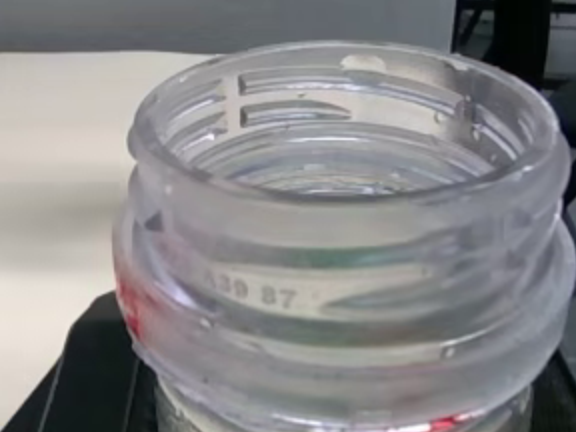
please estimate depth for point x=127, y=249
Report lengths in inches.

2.5 inches

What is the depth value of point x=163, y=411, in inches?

2.6 inches

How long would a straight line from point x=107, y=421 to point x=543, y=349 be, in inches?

1.4 inches

